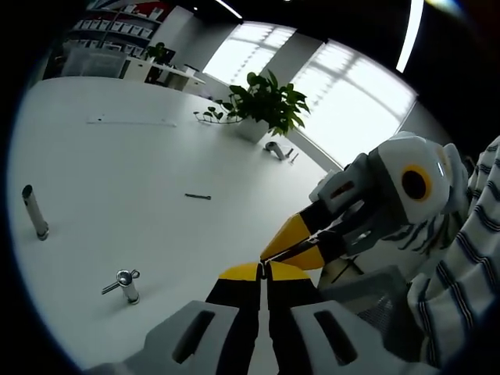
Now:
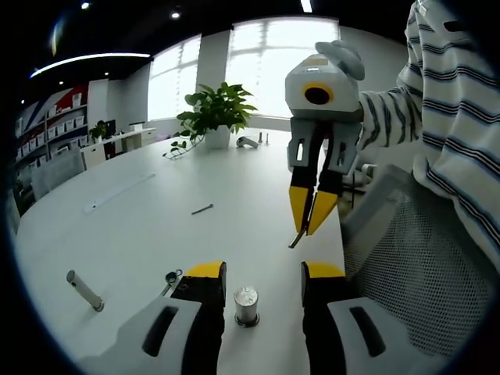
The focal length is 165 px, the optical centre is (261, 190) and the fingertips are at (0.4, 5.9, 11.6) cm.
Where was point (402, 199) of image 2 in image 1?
[384, 302]
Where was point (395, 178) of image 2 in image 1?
[392, 282]
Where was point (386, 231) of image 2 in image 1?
[354, 314]
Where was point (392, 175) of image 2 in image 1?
[392, 278]
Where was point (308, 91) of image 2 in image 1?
[411, 173]
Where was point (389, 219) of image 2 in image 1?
[363, 309]
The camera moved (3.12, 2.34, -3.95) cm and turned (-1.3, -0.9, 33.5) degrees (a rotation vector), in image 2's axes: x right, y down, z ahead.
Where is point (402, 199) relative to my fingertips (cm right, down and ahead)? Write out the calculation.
Match in image 1: (384, 302)
Lens distortion: too large to triangulate
Depth by eye ≈ 19.2 cm
Right of the camera ≈ 22.6 cm
Down from the camera ≈ 1.4 cm
Offset = (right, down, depth) - fingertips = (22.6, 1.4, 19.2) - (0.4, 5.9, 11.6) = (22.2, -4.5, 7.6) cm
Would closing now pinch that exact spot? no
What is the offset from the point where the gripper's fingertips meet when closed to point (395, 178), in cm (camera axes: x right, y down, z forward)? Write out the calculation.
Match in image 1: (392, 282)
Lens distortion: too large to triangulate
Depth by eye ≈ 21.6 cm
Right of the camera ≈ 23.3 cm
Down from the camera ≈ -2.1 cm
Offset = (right, down, depth) - fingertips = (23.3, -2.1, 21.6) - (0.4, 5.9, 11.6) = (22.9, -8.0, 10.0) cm
Would closing now pinch that exact spot? no
